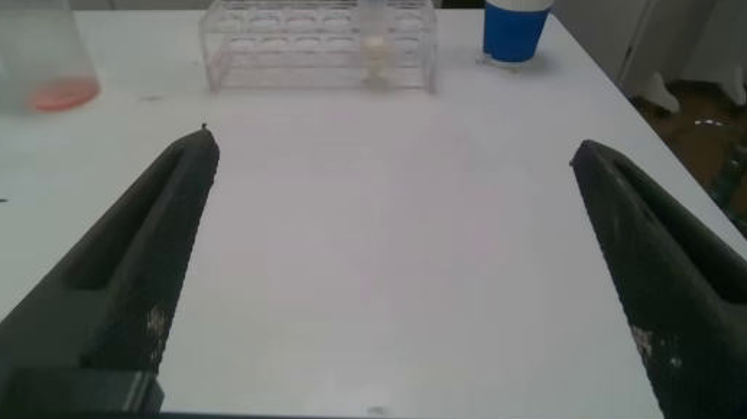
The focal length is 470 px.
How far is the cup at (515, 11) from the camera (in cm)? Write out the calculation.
Real size ≈ 6.6 cm
Endpoints: (486, 1), (544, 22)
Size in the image = √((544 − 486)² + (22 − 1)²) = 62 px
Depth = focal length × real size ÷ size in the image = 470 × 6.6 ÷ 62 = 50.0 cm
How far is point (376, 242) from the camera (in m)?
0.334
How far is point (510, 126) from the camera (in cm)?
44.2
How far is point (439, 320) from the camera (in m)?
0.285
